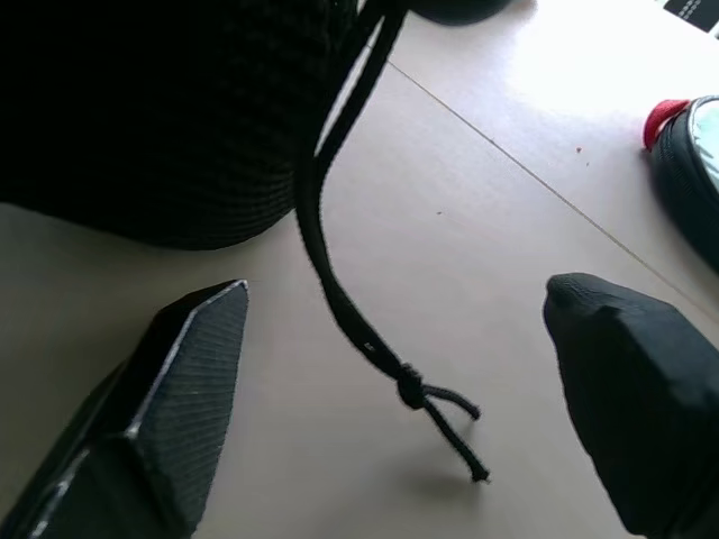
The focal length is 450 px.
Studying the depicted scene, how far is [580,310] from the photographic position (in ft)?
0.259

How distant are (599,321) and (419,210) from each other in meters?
0.086

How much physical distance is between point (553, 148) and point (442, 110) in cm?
5.5

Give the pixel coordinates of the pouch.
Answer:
[158,112]

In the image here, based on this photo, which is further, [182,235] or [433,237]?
[433,237]

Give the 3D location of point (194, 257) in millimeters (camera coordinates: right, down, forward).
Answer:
(-41, -3, 113)

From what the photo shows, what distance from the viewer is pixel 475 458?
9.7cm

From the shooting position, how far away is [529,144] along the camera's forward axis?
0.202m

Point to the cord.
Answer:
(338,292)

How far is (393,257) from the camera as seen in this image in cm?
13.2

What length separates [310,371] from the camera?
97mm

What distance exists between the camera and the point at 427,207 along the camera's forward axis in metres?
0.154

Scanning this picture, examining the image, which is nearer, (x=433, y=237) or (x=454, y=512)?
(x=454, y=512)

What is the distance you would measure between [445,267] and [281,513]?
3.26 inches

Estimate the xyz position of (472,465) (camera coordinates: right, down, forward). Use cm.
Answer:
(2.5, 4.3, 9.7)

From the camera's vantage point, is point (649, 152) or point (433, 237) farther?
point (649, 152)

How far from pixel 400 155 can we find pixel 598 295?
10.6 centimetres

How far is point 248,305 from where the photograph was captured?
104 millimetres

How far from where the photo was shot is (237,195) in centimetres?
10.2
